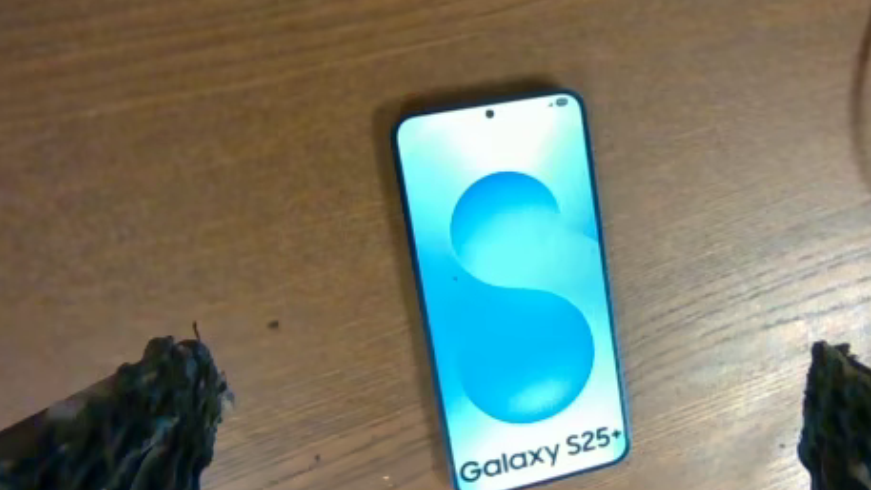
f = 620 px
### Must the end effector translate rightward to align with the phone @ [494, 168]? Return a boolean.
false

### How far should I advance the hand so its fingertips are level with the phone, in cm? A rough figure will do.
Something like 14 centimeters.

